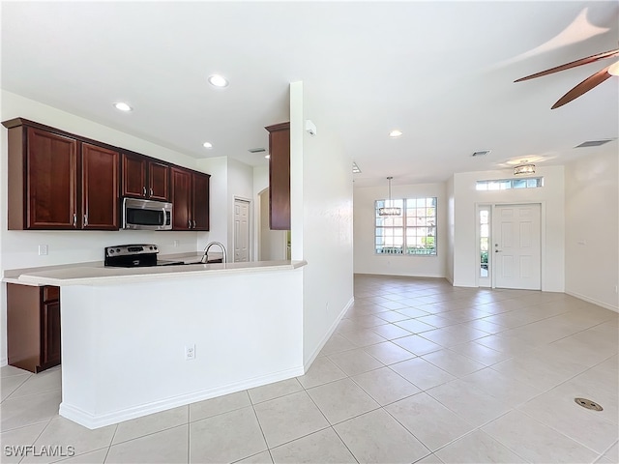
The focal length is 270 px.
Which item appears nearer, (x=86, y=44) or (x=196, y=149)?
(x=86, y=44)

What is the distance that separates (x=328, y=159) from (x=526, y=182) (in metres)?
5.48

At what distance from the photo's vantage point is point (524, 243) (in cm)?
625

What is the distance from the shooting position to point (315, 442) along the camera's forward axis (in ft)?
5.74

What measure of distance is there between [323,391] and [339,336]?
1213 millimetres

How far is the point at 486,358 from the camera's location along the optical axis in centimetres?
289

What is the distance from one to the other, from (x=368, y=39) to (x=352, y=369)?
2.85 m

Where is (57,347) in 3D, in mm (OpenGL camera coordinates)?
(-2535, -1163, -2742)

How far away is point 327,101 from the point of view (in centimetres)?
300

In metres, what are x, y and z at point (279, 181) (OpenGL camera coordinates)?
(-0.32, 0.54, -2.88)

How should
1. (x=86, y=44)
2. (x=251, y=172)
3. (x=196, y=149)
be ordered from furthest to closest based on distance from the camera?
(x=251, y=172) → (x=196, y=149) → (x=86, y=44)

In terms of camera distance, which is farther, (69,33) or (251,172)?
(251,172)

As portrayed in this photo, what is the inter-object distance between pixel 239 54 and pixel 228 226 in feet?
11.4

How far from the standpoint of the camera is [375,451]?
5.49ft

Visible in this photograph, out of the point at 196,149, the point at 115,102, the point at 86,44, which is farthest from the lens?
the point at 196,149

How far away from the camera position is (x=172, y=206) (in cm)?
440

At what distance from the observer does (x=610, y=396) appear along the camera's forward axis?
2225 millimetres

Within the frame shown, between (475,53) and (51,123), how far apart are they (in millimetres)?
4369

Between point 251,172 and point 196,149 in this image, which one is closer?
point 196,149

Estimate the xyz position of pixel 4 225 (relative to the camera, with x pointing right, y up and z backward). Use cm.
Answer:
(-304, 6, -272)

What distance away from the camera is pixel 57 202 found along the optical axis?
9.60 ft

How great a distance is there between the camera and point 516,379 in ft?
8.14

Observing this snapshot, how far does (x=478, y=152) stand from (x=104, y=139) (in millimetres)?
5944
